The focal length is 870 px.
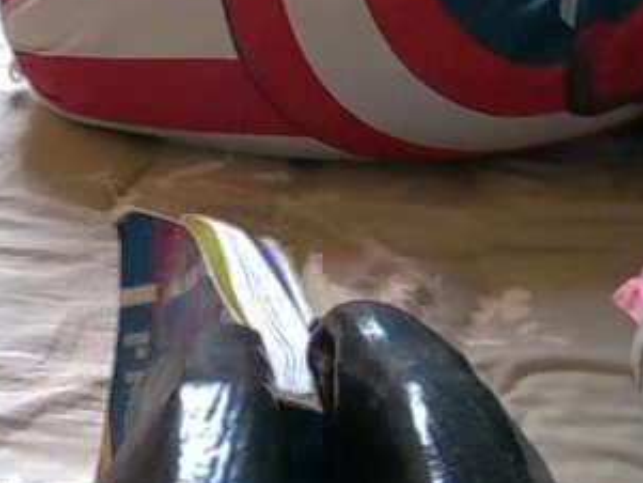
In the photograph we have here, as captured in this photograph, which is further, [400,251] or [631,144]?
[631,144]

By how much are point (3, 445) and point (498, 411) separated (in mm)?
442

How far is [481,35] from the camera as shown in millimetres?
646

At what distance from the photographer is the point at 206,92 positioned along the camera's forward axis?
0.697 m

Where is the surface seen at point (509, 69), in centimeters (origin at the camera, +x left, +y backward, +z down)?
(-13.7, -65.4, -12.6)

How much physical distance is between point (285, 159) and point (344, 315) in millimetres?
669

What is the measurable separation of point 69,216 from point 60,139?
13.8 cm

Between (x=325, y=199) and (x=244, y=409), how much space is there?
0.631m

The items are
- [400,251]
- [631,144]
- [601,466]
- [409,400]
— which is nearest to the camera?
[409,400]

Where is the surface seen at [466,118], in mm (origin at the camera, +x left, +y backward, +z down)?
(-110, -678, -94)

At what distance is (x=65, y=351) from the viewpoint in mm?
533

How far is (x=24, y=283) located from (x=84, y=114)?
21.7 cm

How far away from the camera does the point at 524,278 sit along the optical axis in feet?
2.029

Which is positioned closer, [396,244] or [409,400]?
[409,400]

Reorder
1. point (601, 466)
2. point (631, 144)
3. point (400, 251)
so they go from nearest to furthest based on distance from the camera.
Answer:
point (601, 466) < point (400, 251) < point (631, 144)

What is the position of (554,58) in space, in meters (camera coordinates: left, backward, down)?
(-0.170, -0.657, -0.134)

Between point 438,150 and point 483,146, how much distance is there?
0.036 m

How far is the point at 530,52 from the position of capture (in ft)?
2.140

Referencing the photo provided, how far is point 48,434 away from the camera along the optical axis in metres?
0.468

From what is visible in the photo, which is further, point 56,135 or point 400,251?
point 56,135

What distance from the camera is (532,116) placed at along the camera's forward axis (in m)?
0.680

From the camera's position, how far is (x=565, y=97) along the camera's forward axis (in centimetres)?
67.4

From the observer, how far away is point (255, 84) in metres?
0.682
